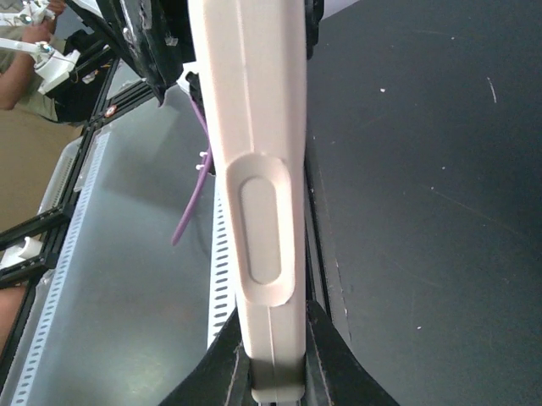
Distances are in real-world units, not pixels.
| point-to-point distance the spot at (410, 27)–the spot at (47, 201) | 116.0 centimetres |
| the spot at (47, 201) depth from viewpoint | 110.0 centimetres |
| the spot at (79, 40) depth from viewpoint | 140.6 centimetres |
